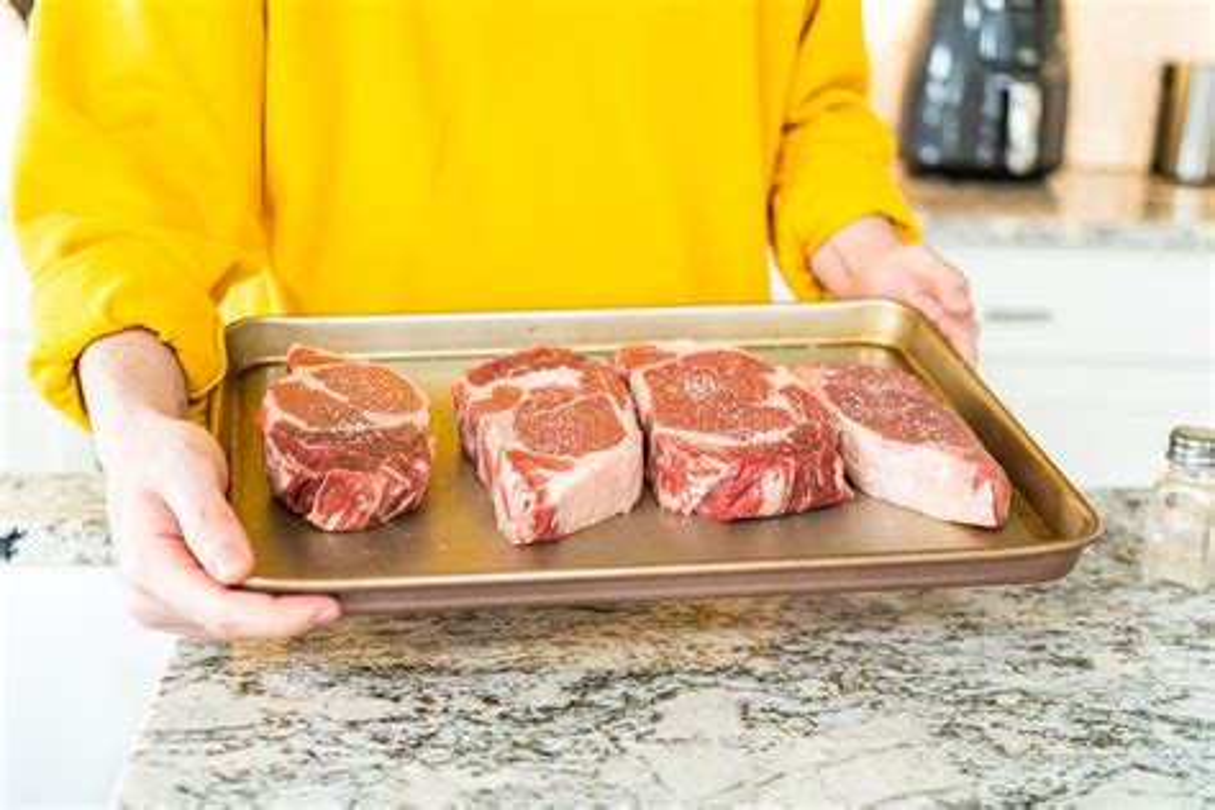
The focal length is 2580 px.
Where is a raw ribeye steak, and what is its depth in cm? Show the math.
Location: (731, 431)
Edges: (613, 360), (844, 498)
Apparent span = sqrt((844 - 613)**2 + (498 - 360)**2) = 269 px
Physical span ~ 12.5 cm
Depth = focal length * physical span / apparent span = 2580 * 12.5 / 269 = 119.9 cm
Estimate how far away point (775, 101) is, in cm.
152.3
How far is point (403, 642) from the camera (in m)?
1.139
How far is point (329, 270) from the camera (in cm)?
143.4
